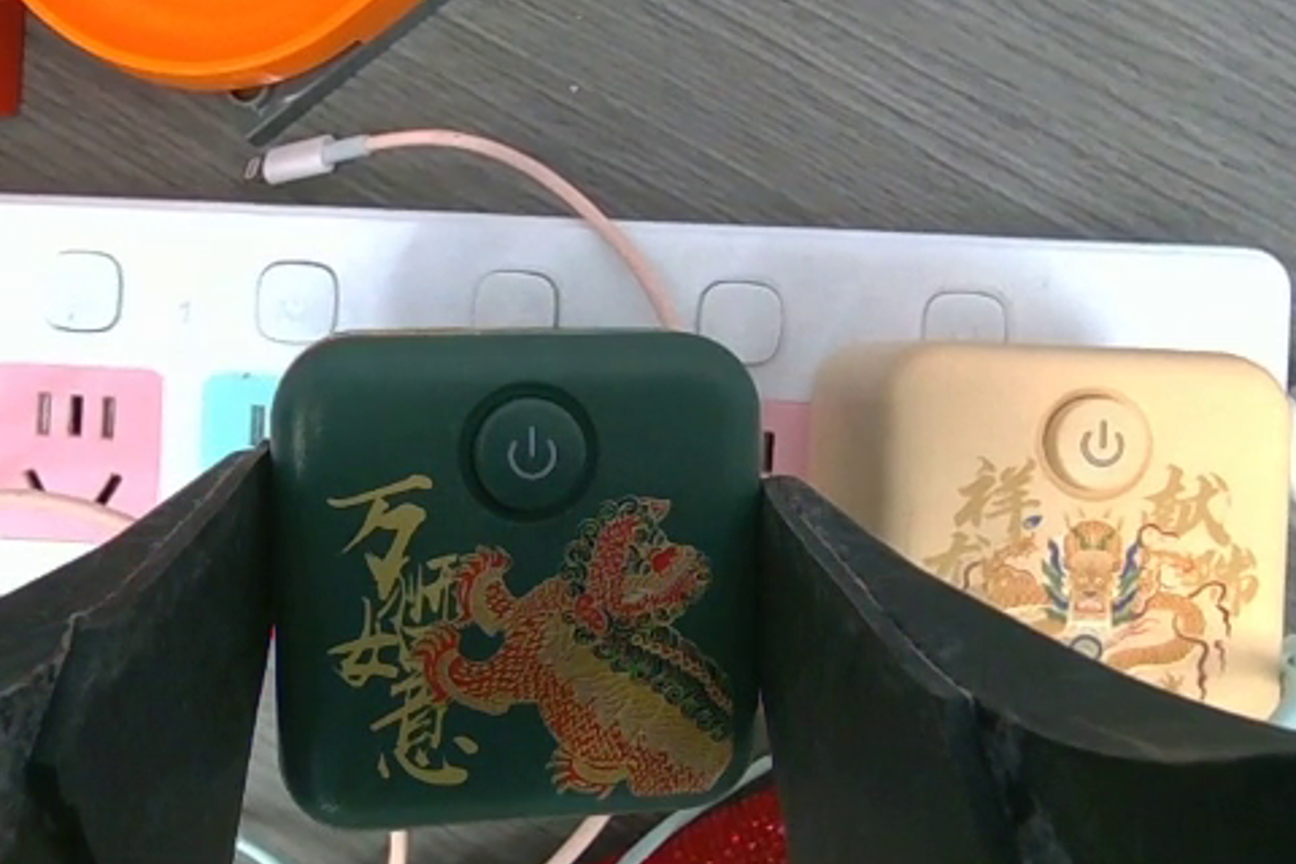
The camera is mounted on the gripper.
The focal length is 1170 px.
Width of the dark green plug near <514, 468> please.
Approximately 5 centimeters
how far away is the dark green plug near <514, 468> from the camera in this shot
Approximately 13 centimeters
